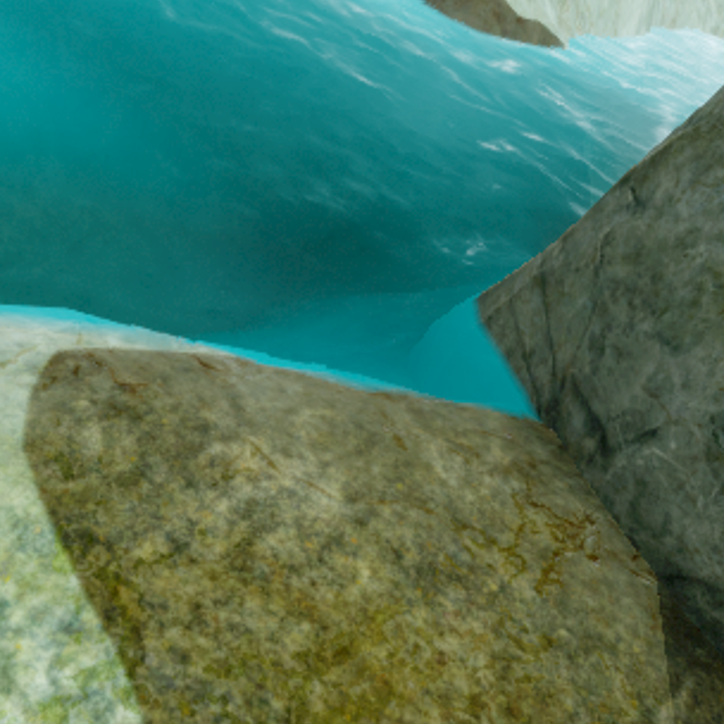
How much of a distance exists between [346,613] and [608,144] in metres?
23.3

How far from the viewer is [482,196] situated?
19759 millimetres

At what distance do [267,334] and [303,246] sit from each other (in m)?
4.40

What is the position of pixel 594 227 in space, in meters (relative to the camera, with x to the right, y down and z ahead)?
(2.32, -1.39, 8.09)

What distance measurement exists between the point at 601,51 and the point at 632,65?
2754 millimetres

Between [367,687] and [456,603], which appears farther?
[456,603]

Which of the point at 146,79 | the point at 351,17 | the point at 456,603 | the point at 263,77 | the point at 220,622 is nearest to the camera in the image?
the point at 220,622

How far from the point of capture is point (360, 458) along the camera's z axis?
264 inches

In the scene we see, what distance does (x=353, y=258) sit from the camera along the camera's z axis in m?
17.2

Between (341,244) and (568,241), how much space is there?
9.55 meters

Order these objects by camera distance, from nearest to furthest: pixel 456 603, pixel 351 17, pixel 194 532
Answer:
pixel 194 532 < pixel 456 603 < pixel 351 17

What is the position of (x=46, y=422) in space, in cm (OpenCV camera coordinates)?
(-244, 46, 564)

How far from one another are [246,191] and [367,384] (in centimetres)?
1004

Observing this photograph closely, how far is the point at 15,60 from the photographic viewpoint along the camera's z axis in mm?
14385

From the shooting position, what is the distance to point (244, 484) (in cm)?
597

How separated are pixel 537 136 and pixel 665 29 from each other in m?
11.4

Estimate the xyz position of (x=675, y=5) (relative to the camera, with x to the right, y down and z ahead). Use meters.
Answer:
(11.40, -13.24, 29.38)

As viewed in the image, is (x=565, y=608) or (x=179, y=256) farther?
(x=179, y=256)

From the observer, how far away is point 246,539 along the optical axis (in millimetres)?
5621

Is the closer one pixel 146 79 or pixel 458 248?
pixel 146 79

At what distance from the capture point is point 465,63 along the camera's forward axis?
1924cm

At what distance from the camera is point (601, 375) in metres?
7.72

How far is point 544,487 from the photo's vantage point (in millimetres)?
7454
